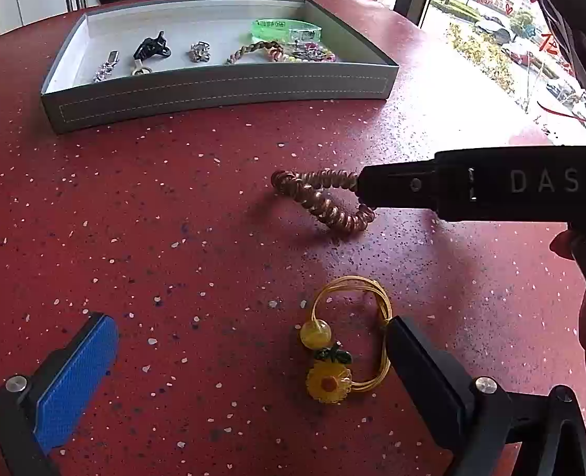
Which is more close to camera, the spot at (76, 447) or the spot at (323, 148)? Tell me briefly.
The spot at (76, 447), by the look of it.

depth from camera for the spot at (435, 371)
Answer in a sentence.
The depth is 0.080 metres.

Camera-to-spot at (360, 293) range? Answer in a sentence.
Its depth is about 0.158 metres.

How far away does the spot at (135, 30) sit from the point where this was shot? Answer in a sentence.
It's roughly 0.282 metres from the lens.

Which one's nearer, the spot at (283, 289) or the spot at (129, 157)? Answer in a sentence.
It's the spot at (283, 289).

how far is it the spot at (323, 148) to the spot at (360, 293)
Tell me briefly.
Roughly 0.105 metres.

